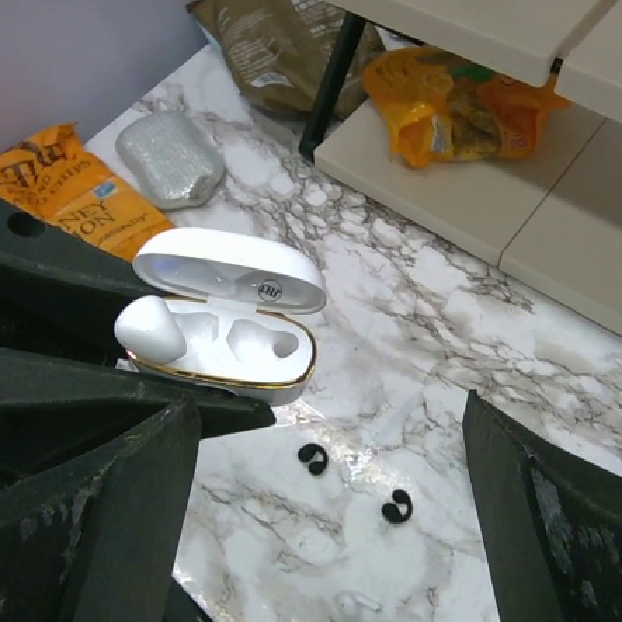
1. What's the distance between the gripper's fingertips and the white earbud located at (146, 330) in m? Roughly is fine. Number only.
0.05
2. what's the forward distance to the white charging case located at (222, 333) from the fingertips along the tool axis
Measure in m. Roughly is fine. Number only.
0.02
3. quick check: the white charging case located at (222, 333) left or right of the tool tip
left
